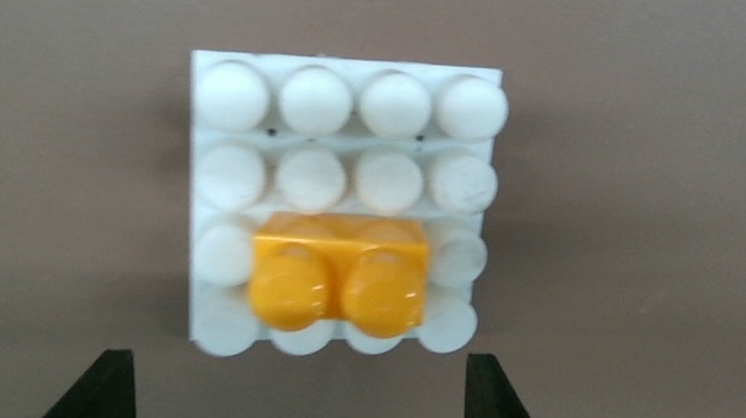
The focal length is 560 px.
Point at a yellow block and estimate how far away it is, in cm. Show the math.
Pixel: (328, 265)
Edges: (254, 268), (424, 280)
Apparent span = √((424 − 254)² + (280 − 268)²) = 170 px
Real span ≈ 6.0 cm
Distance from the camera = focal length × real span / apparent span = 560 × 6.0 / 170 = 19.8 cm
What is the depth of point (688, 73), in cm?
25.5
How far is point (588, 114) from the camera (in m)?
0.253
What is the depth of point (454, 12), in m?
0.234
